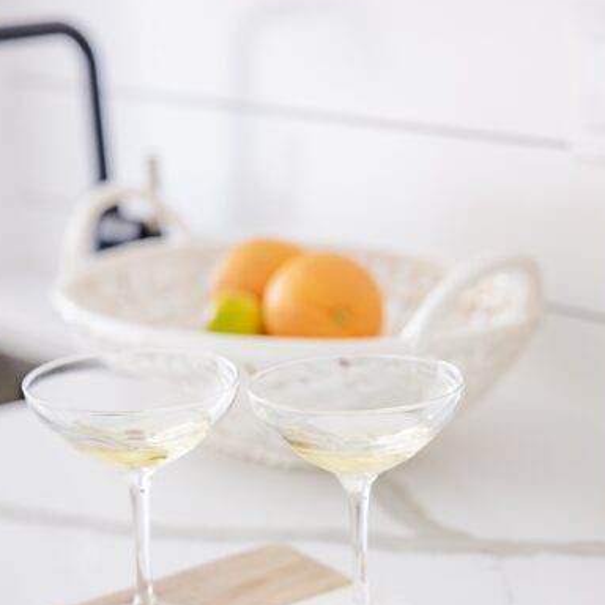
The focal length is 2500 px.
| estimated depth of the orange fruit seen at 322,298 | 5.0 feet |
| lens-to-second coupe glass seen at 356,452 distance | 4.0 feet |
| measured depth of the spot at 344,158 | 6.2 feet |
